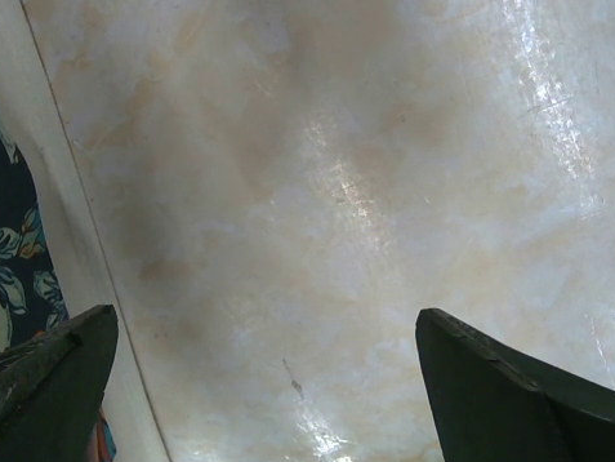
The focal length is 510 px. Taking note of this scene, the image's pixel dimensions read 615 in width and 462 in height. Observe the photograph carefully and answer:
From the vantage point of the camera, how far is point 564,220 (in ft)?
0.676

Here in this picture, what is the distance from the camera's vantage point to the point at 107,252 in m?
0.253

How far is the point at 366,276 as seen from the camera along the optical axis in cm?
23.3

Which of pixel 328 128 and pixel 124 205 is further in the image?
pixel 124 205

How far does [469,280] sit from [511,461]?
0.138 meters

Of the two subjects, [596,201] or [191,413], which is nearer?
[596,201]

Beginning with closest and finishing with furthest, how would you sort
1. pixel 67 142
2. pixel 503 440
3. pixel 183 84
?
pixel 503 440
pixel 183 84
pixel 67 142

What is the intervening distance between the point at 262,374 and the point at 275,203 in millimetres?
101

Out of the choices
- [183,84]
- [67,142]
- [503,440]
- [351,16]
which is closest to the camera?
[503,440]

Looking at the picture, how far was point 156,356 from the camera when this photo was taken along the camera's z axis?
0.278 metres

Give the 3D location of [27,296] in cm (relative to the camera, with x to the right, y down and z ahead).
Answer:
(-11.5, 2.7, 20.0)

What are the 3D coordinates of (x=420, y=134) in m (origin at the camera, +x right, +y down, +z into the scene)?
(0.044, -0.038, 0.202)

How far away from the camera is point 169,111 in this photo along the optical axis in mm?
215

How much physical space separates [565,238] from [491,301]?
41 mm

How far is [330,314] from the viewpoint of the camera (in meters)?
0.246

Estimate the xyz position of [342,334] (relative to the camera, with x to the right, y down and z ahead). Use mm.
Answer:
(17, 51, 250)

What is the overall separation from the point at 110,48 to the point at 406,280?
16.2 cm

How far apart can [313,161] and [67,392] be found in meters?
0.136

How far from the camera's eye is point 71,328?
11.5 cm

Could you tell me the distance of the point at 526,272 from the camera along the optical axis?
0.218 meters

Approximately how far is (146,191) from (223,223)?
0.039 meters

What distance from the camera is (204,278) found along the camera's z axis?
249mm

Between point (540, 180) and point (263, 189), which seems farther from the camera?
point (263, 189)
